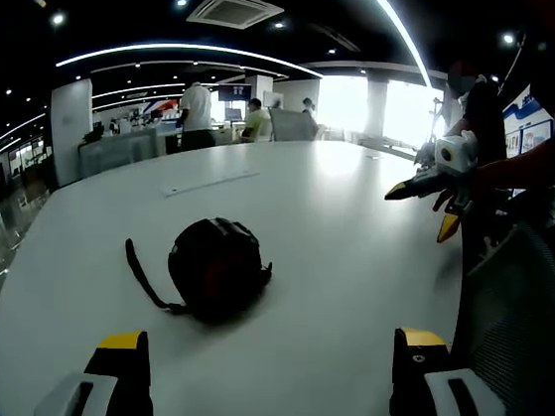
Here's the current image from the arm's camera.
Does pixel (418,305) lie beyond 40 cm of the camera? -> No.
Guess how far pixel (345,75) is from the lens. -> 474.8 cm.
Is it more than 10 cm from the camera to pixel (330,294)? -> Yes.
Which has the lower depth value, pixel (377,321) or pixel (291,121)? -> Pixel (377,321).
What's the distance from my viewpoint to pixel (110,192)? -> 51.0 cm.
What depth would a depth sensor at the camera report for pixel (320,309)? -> 19.6 cm.
